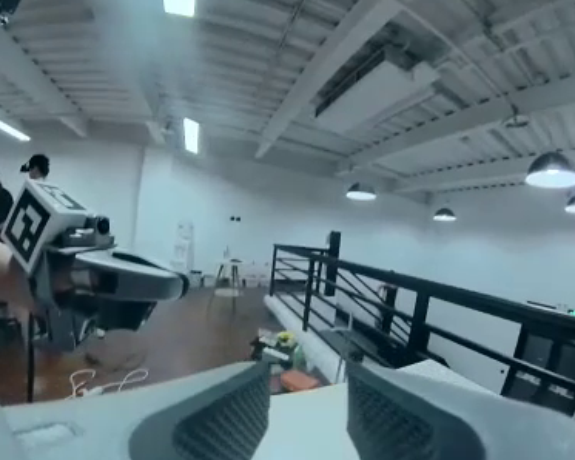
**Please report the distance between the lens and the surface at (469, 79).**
72.4 in.

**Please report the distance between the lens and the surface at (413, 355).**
41.3 in.

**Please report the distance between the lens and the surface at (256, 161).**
196.1 in.

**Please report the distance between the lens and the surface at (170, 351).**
74.0 in.

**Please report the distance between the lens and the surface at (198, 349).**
78.8 in.

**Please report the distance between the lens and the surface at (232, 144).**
189.2 in.

